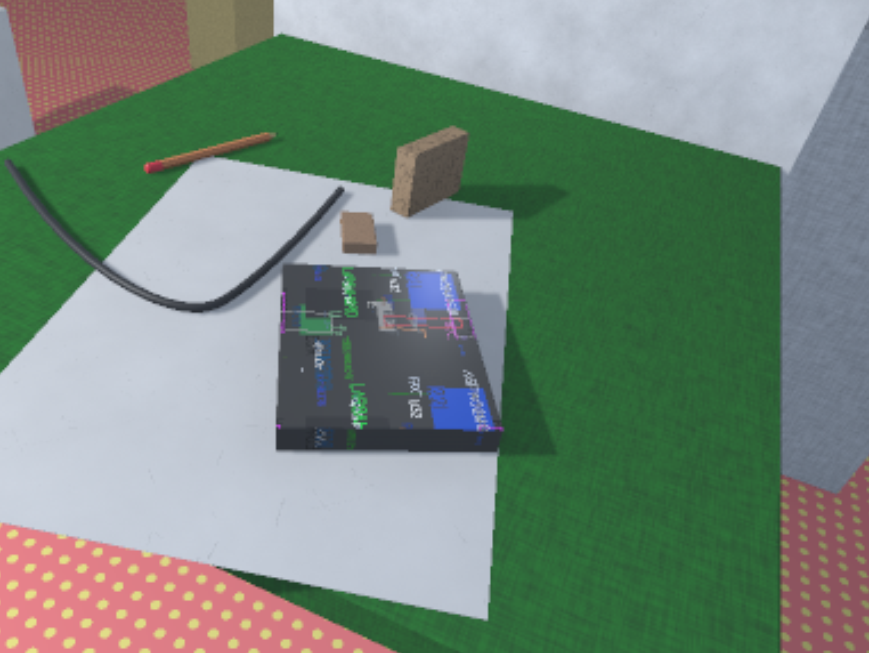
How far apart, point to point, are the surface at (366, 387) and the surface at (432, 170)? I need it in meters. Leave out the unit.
0.276
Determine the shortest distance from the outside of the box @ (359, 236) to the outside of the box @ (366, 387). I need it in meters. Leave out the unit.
0.049
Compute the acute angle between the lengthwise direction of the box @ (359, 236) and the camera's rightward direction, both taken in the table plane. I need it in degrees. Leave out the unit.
82
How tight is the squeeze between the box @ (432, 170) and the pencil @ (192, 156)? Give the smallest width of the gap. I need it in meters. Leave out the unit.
0.168
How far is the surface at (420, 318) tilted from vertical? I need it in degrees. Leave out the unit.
90
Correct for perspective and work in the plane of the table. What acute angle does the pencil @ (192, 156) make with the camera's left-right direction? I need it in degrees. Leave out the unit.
49
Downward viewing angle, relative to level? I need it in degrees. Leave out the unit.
36
